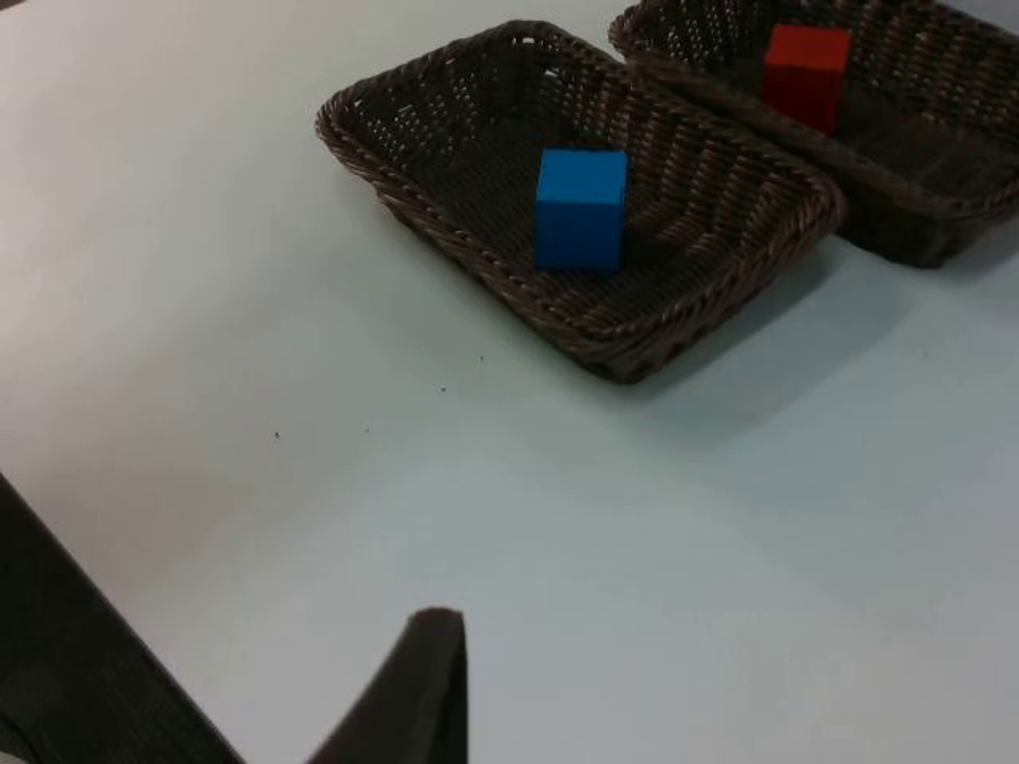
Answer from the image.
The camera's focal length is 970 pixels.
Q: In the real world, how wide is the blue cube? Answer in centimeters. Just the number.
A: 4.8
Q: I'd like the distance from the camera to the blue cube. Answer in centimeters. Just the number.
A: 55.0
